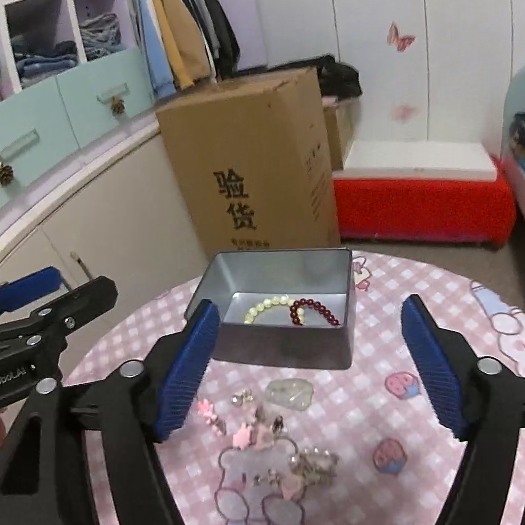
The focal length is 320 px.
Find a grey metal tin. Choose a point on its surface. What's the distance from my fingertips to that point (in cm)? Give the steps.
Where the fingertips would meet: at (309, 314), depth: about 12.9 cm
Grey metal tin: at (282, 350), depth: about 25.9 cm
Ahead = object depth - fingertip depth = 25.9 - 12.9 = 13.0 cm
Right of the fingertips: about -2.2 cm
Down from the fingertips: about 7.0 cm
Distance = sqrt(ahead^2 + right^2 + down^2) = sqrt(13.0^2 + (-2.2)^2 + 7.0^2) = 14.9 cm
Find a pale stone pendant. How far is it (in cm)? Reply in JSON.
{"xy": [291, 391], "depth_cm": 25.0}
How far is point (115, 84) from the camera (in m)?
0.814
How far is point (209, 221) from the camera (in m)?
1.091
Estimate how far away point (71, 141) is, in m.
0.703
